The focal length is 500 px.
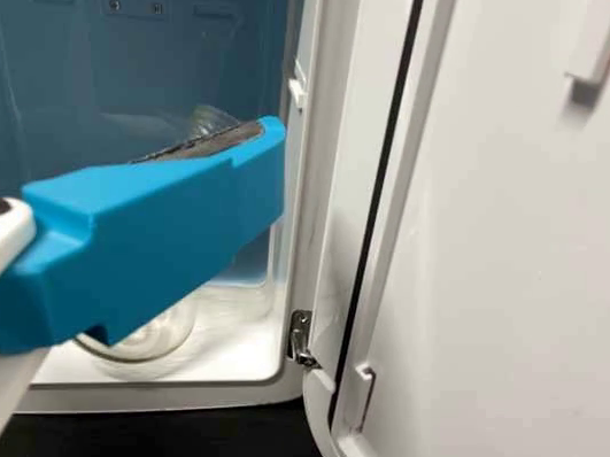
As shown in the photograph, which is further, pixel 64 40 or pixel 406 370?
pixel 64 40

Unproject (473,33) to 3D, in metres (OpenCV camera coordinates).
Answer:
(0.049, -0.056, 0.146)

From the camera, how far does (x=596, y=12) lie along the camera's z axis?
0.382 ft

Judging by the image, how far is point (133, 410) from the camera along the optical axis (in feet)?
0.952

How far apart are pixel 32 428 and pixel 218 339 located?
111 mm

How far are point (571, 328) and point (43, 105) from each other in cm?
38.9

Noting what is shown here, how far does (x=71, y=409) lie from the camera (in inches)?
11.18

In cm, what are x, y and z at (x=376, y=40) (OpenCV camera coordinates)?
(2.5, -6.6, 17.6)

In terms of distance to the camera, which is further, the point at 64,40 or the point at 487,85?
the point at 64,40

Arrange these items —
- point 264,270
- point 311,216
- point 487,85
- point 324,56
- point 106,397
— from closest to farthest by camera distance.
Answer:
point 487,85
point 324,56
point 311,216
point 106,397
point 264,270

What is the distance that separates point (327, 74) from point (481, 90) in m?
0.070

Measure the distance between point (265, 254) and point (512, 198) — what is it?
23.9 cm

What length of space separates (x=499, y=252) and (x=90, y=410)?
24.4cm

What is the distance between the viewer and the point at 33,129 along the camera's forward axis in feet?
1.286

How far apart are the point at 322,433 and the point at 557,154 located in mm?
194

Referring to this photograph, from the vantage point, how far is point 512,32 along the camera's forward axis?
13.6 centimetres

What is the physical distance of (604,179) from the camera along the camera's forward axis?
4.88 inches

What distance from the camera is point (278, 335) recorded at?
0.283 m

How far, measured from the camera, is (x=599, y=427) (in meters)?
0.138

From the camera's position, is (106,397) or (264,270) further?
(264,270)

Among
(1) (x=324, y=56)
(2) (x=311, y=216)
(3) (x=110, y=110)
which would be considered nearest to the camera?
(1) (x=324, y=56)

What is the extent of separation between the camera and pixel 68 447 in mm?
272

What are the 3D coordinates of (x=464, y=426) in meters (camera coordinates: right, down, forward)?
(0.056, 0.070, 0.183)
